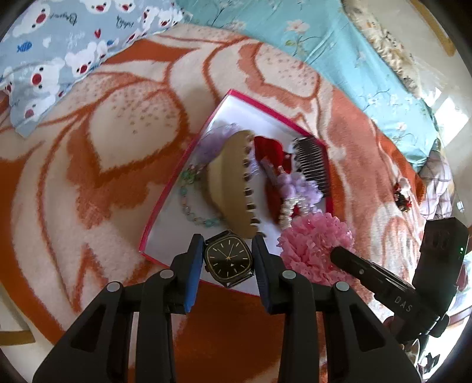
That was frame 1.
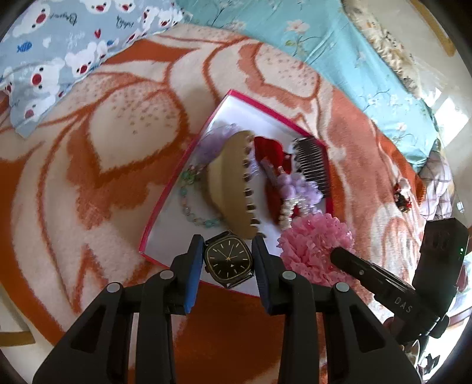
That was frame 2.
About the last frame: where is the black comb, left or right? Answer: right
